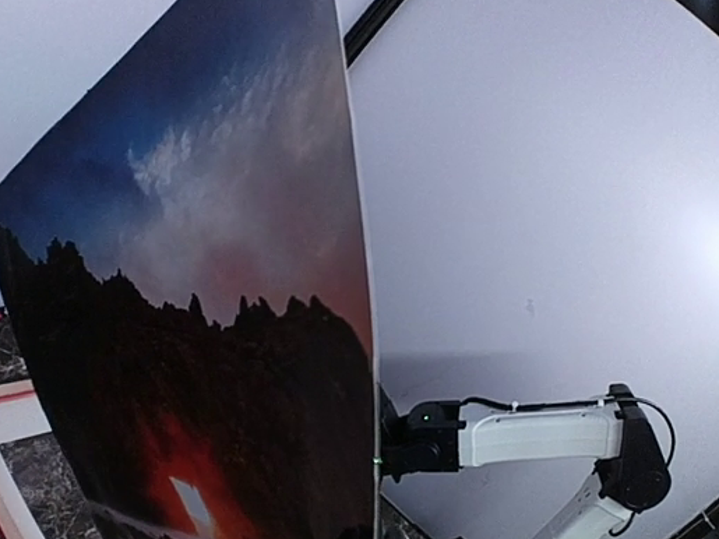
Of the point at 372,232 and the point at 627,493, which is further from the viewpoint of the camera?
the point at 372,232

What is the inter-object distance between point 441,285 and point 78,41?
0.614 metres

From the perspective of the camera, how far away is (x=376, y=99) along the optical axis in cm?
77.6

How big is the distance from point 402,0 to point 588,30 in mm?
315

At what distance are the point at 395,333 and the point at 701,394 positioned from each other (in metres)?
0.527

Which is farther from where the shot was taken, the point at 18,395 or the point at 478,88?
the point at 478,88

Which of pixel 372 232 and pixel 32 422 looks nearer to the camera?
pixel 32 422

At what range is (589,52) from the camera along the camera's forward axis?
2.095ft

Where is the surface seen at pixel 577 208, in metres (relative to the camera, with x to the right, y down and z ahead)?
(0.329, -0.094, 0.673)

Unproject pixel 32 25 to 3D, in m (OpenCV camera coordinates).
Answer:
(-0.305, -0.232, 0.338)

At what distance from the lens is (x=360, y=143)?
792mm

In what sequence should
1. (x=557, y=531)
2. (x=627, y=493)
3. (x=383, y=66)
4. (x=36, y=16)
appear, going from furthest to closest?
(x=383, y=66), (x=557, y=531), (x=627, y=493), (x=36, y=16)

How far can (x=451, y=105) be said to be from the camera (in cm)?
73.1

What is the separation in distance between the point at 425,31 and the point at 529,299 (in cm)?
47.2

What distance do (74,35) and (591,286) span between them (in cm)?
74.8

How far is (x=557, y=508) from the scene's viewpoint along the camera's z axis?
27.76 inches

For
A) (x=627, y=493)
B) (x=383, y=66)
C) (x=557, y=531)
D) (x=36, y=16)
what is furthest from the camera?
(x=383, y=66)

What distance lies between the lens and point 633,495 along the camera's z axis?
41.8 cm

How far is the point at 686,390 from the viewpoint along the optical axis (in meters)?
0.621

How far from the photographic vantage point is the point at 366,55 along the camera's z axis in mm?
775

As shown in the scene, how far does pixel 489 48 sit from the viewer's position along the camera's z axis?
0.699m

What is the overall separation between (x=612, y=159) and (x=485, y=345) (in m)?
0.355

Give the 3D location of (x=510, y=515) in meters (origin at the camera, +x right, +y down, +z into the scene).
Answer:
(0.267, 0.432, 0.739)
